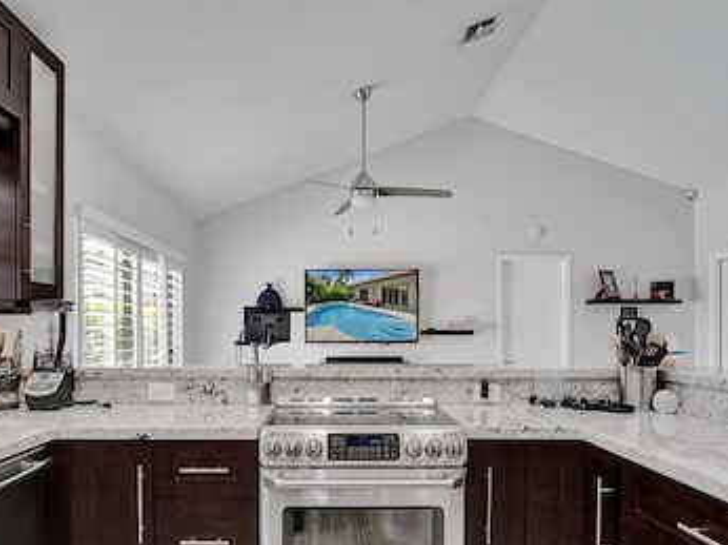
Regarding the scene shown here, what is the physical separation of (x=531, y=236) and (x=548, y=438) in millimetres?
4682

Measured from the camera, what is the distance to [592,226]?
6.59m

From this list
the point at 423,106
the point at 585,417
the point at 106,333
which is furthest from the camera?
the point at 423,106

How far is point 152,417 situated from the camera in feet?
7.12

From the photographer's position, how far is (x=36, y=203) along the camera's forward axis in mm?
2310

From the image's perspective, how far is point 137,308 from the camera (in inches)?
166

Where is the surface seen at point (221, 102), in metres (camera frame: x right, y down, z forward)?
(-0.85, -0.99, 3.64)

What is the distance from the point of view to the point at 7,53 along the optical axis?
210 cm

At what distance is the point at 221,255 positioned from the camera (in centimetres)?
644

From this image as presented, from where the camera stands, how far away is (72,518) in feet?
6.29

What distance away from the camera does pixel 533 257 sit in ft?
21.3

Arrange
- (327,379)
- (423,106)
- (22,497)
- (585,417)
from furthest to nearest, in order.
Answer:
(423,106)
(327,379)
(585,417)
(22,497)

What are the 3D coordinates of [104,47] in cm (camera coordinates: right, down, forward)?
(-111, -95, 262)

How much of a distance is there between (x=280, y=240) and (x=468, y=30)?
3.04 metres

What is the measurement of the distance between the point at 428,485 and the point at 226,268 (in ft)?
15.8

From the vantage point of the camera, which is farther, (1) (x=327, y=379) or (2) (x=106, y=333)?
(2) (x=106, y=333)

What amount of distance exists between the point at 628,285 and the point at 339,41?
14.5 ft

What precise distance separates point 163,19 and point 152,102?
75 centimetres

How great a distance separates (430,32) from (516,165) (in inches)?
116

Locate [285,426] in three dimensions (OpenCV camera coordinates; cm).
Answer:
(-28, 54, 205)

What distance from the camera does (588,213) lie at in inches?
260

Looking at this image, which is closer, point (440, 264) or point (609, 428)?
point (609, 428)

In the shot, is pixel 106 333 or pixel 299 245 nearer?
pixel 106 333
